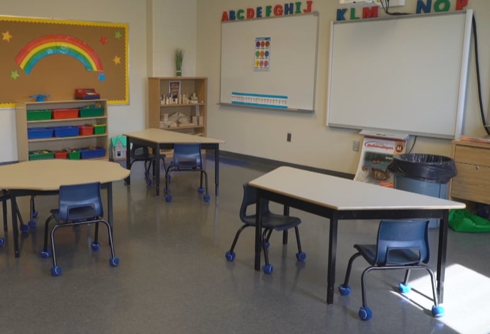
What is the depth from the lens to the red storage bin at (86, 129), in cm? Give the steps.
Edges: (79, 130), (93, 130)
Physical span across the view ≈ 21.9 cm
Apparent span = 93 - 79 = 14 px
Focal length ≈ 520 px
Distance from the camera = focal length × physical span / apparent span = 520 × 21.9 / 14 = 813.4 cm
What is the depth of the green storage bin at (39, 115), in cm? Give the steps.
Edges: (26, 115), (51, 114)
Physical span across the view ≈ 36.9 cm
Apparent span = √((51 - 26)² + (115 - 114)²) = 25 px
Distance from the camera = focal length × physical span / apparent span = 520 × 36.9 / 25 = 767.5 cm
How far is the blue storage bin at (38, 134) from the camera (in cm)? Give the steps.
Edges: (27, 133), (53, 132)
Physical span across the view ≈ 38.0 cm
Apparent span = √((53 - 27)² + (133 - 132)²) = 26 px
Distance from the camera = focal length × physical span / apparent span = 520 × 38.0 / 26 = 760.0 cm
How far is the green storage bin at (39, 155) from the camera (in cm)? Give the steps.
Edges: (28, 156), (54, 154)
Physical span across the view ≈ 38.7 cm
Apparent span = √((54 - 28)² + (156 - 154)²) = 26 px
Distance from the camera = focal length × physical span / apparent span = 520 × 38.7 / 26 = 774.0 cm
